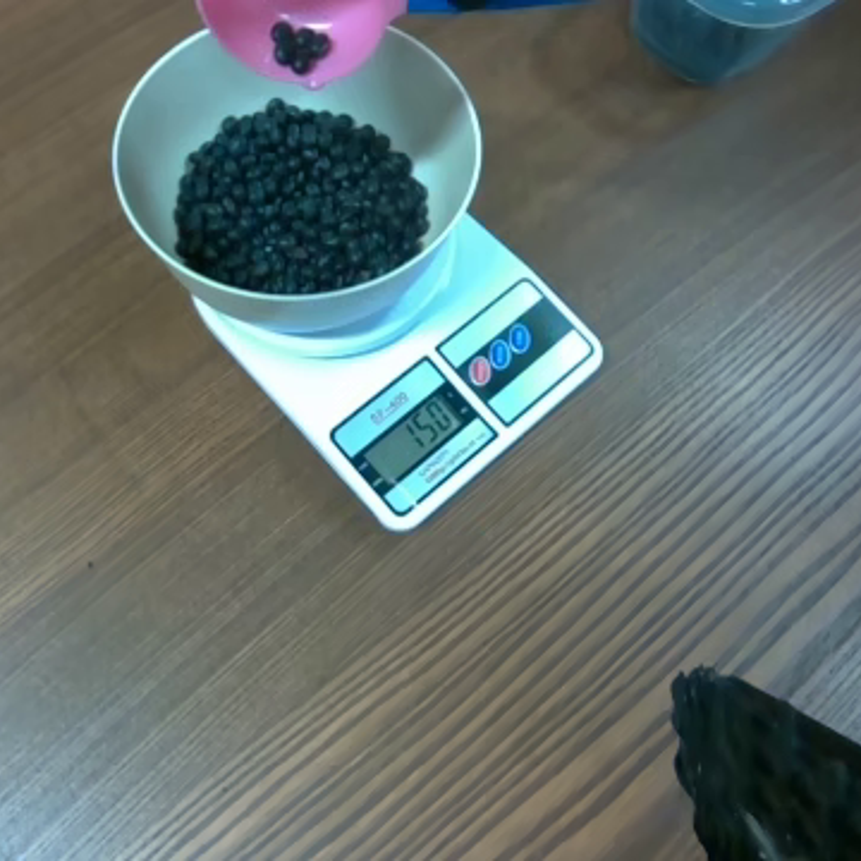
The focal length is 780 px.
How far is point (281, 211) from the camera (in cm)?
39.7
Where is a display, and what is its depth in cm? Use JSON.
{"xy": [431, 422], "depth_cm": 39.2}
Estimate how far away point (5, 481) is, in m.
0.40
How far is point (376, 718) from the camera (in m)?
0.36
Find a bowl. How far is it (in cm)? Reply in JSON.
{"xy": [405, 96], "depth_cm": 39.6}
